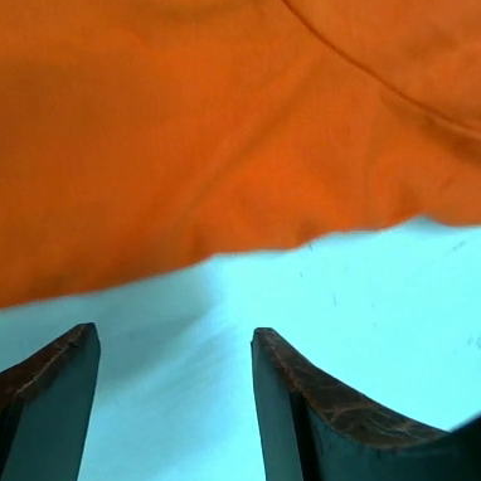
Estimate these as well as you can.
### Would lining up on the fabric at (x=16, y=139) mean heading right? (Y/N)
N.

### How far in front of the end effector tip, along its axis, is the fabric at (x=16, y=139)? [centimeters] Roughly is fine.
3 centimeters from the fingertips.

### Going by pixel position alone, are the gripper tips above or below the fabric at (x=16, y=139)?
The gripper tips appear below the fabric at (x=16, y=139) in the image.

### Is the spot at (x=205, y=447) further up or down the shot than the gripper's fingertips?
The spot at (x=205, y=447) is further down in the shot.

